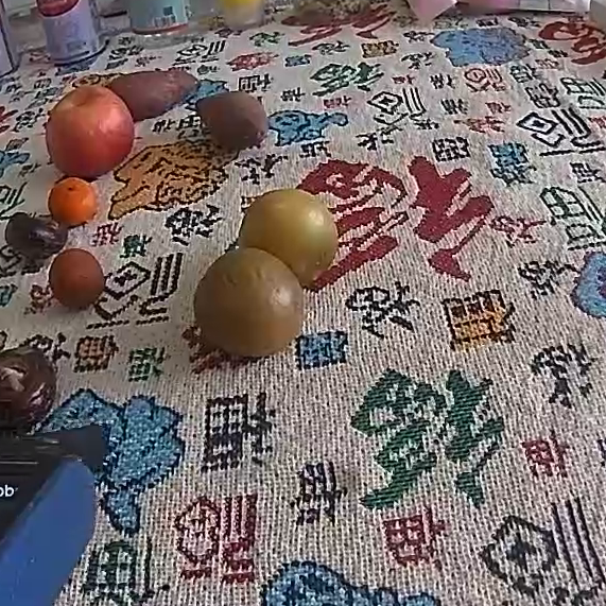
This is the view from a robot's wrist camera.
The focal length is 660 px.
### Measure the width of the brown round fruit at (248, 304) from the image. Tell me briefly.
Roughly 4.8cm.

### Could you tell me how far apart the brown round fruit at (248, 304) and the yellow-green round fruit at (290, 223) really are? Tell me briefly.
Best guess: 5.3cm.

